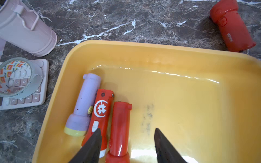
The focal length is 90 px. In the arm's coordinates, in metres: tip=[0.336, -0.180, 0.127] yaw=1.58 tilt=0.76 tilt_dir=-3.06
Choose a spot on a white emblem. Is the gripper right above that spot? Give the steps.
White emblem: at (101, 109)
Where the gripper would land: (131, 120)
Offset right in the image: about -0.059 m
Offset up in the image: about 0.022 m
Image right, in the arm's axes = (cos(yaw), sin(yaw)) = (cos(1.58), sin(1.58)) = (-0.009, 1.000)
Image up, in the arm's axes = (-sin(yaw), cos(yaw)) = (-1.000, -0.009)
Move = offset right * image right + offset up * image up = -0.059 * (-0.009, 1.000) + 0.022 * (-1.000, -0.009) = (-0.021, -0.059) m
Goal = tip + move = (0.336, -0.180) + (-0.021, -0.059) = (0.315, -0.239) m
Distance to move = sqrt((-0.021)^2 + (-0.059)^2) = 0.063 m
Lined up (within 0.02 m)? 0.063 >= 0.02, so no
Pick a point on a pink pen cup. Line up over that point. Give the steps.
Pink pen cup: at (28, 32)
Where the gripper would land: (131, 120)
Offset right in the image: about -0.235 m
Offset up in the image: about 0.184 m
Image right, in the arm's axes = (cos(yaw), sin(yaw)) = (cos(1.58), sin(1.58)) = (-0.009, 1.000)
Image up, in the arm's axes = (-sin(yaw), cos(yaw)) = (-1.000, -0.009)
Move = offset right * image right + offset up * image up = -0.235 * (-0.009, 1.000) + 0.184 * (-1.000, -0.009) = (-0.182, -0.237) m
Goal = tip + move = (0.336, -0.180) + (-0.182, -0.237) = (0.154, -0.417) m
Distance to move = sqrt((-0.182)^2 + (-0.237)^2) = 0.299 m
Lined up before the move (within 0.02 m)? 0.299 >= 0.02, so no
